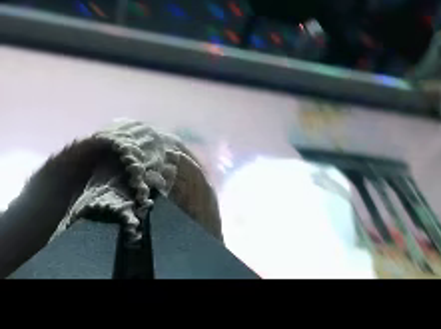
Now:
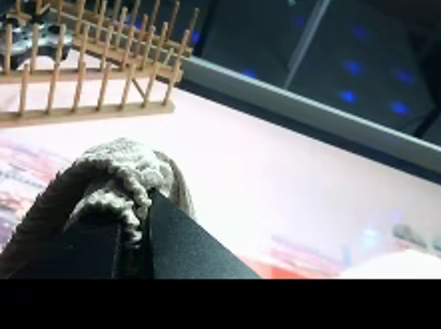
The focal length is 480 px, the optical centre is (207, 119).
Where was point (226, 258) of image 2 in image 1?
on the gripper
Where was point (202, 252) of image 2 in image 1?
on the gripper
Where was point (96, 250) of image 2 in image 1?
on the gripper
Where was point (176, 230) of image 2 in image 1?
on the gripper
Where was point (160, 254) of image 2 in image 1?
on the gripper
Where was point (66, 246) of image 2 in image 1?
on the gripper
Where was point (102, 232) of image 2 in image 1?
on the gripper
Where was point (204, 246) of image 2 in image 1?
on the gripper
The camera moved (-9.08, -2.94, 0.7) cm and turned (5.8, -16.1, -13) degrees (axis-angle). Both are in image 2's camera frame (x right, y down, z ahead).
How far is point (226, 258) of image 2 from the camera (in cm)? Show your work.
Same point in image 1: it moves with the camera, so can't triangulate
Estimated depth ≈ 10.9 cm
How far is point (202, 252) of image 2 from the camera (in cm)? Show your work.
Same point in image 1: it moves with the camera, so can't triangulate
Estimated depth ≈ 11.2 cm
